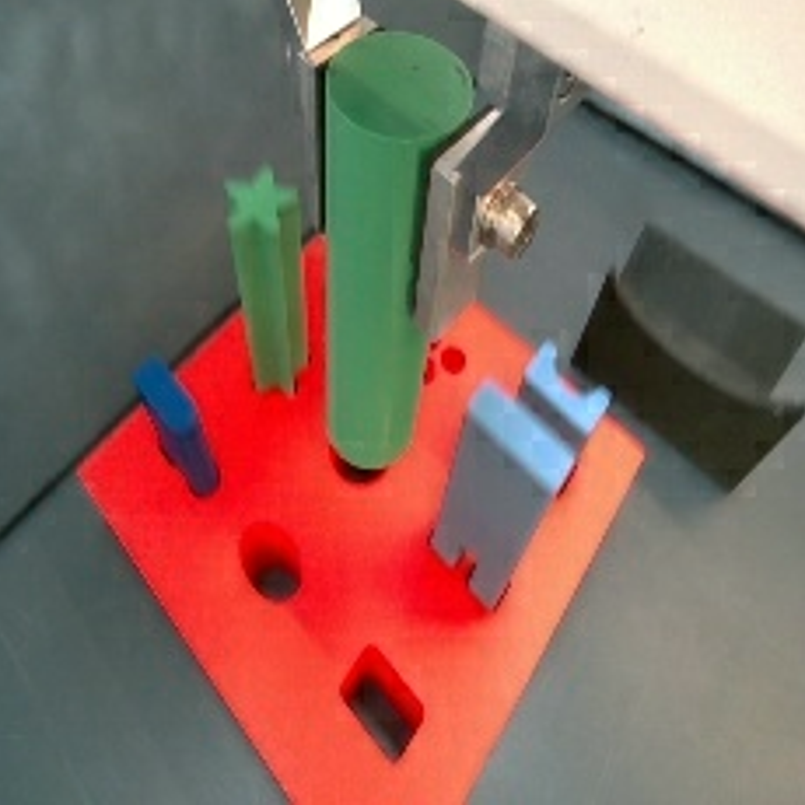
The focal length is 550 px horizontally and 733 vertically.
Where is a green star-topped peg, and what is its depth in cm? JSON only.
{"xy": [260, 292], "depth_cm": 28.1}
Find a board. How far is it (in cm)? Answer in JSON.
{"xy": [250, 628], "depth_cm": 26.7}
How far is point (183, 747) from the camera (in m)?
0.287
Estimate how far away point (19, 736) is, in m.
0.288
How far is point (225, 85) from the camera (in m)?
0.408
